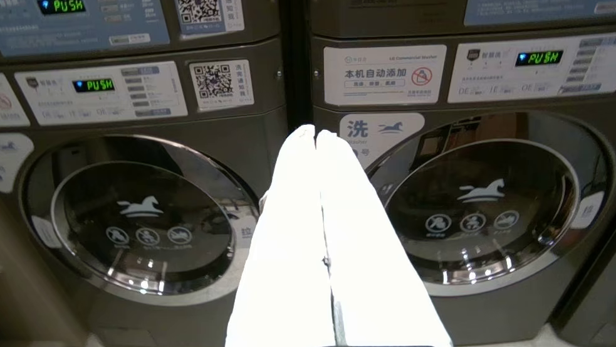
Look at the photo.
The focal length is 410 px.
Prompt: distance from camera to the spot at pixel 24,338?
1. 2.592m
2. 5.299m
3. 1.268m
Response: 3

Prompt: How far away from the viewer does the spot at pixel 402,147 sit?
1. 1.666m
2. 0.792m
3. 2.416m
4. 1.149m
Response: 2

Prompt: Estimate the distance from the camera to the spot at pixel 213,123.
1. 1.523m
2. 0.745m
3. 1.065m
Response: 2

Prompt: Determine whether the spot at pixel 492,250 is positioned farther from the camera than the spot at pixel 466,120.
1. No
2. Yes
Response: 2

